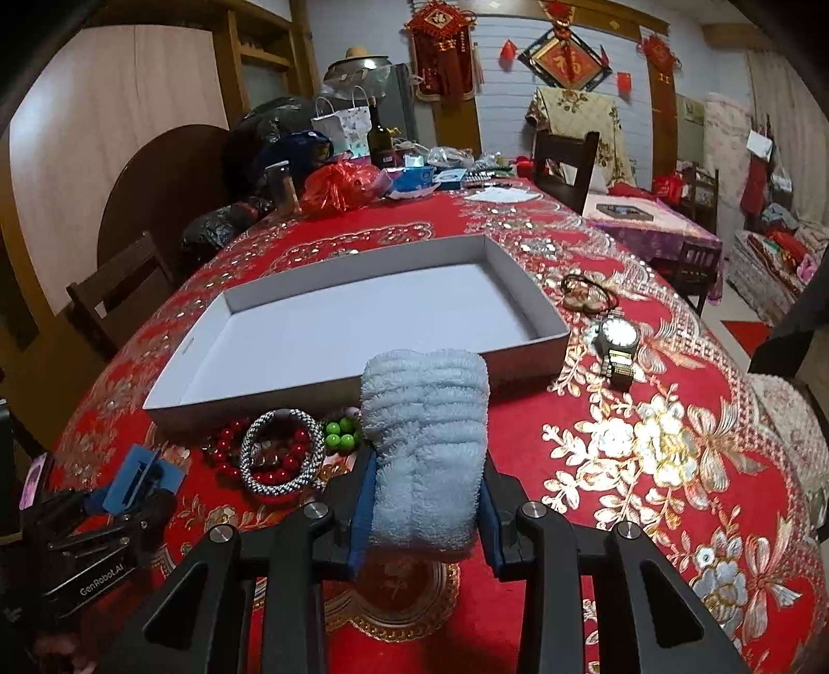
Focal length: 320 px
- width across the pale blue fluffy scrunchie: 4 cm.
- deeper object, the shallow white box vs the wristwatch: The shallow white box.
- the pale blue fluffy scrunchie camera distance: 11 cm.
